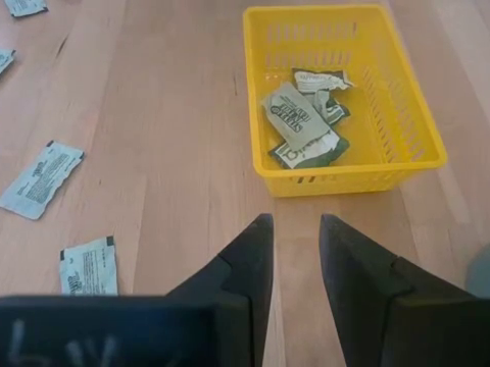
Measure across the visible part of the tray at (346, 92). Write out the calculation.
Physical size ≈ 11.4 cm
Edges: (248, 103), (421, 92)
Size in the image = √((421 - 248)² + (103 - 92)²) = 173 px
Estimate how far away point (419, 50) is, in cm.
32.1
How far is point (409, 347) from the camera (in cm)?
5.5
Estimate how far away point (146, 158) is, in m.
0.25
